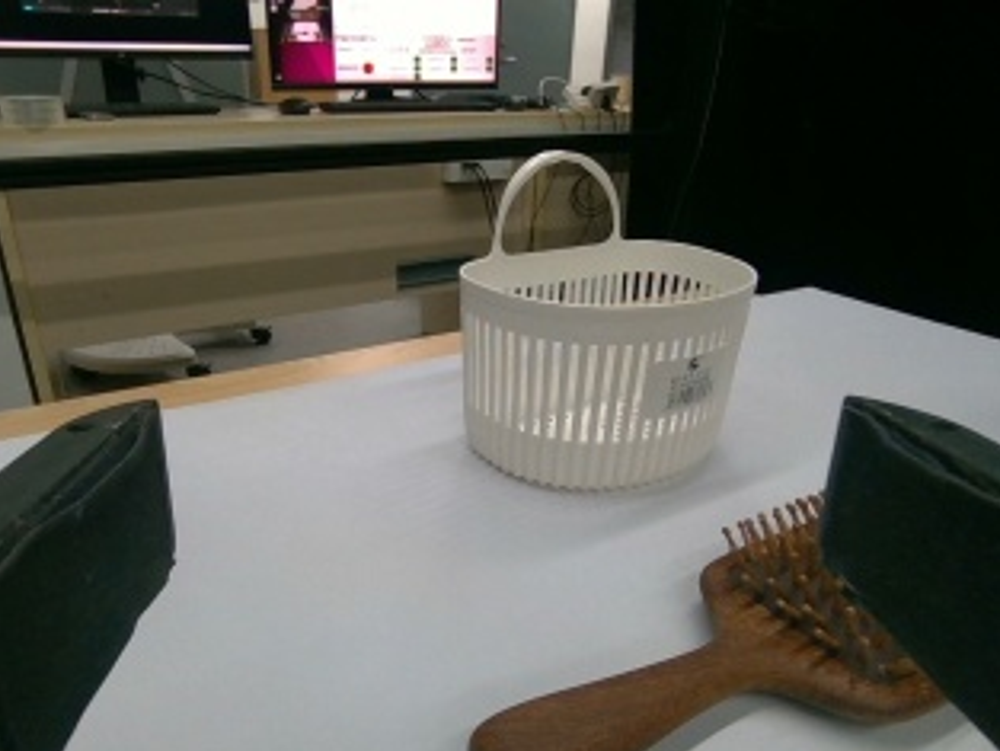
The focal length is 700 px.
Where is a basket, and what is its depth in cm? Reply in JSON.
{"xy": [605, 324], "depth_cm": 31.0}
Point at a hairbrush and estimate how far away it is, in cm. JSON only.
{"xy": [800, 647], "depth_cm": 22.9}
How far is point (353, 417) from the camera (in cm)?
43.3
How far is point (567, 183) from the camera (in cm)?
179.2
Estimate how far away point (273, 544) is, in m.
0.31
